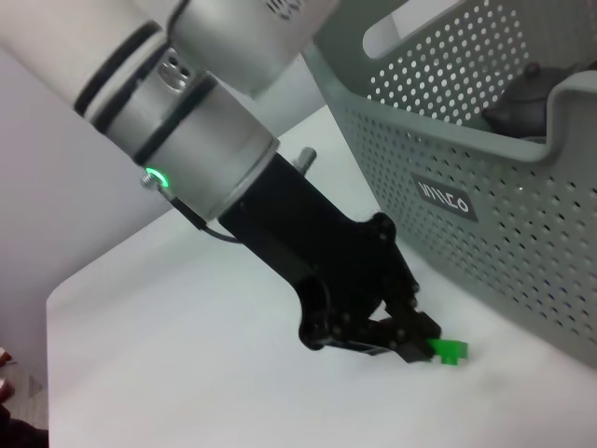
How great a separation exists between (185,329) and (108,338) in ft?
0.343

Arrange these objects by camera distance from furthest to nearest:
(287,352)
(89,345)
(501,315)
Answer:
(89,345) → (287,352) → (501,315)

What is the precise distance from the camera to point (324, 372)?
1.339ft

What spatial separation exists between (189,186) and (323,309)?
0.316 ft

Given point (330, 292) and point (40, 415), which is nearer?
point (330, 292)

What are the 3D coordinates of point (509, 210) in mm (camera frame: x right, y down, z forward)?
(100, -8, 276)

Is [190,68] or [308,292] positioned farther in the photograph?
[308,292]

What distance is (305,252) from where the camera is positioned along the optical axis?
11.55 inches

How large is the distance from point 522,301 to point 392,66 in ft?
0.795

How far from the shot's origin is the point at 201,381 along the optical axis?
0.464m

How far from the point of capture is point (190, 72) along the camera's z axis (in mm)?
264

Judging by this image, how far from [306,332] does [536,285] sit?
125 millimetres

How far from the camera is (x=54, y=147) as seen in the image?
708 millimetres

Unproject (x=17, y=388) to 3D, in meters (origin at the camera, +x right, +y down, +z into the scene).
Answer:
(-1.030, 0.584, 2.047)

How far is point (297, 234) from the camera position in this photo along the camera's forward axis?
29.2cm

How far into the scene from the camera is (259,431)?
15.54 inches

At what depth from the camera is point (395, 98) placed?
1.604ft

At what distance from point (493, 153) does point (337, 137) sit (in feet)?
1.532

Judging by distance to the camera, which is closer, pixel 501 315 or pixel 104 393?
pixel 501 315

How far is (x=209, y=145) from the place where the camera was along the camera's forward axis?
0.267m

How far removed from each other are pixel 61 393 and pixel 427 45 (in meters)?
0.468

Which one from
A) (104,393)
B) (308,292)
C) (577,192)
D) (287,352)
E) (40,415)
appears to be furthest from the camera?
(40,415)

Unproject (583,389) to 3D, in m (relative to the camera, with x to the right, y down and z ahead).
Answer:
(0.153, 0.089, 0.312)
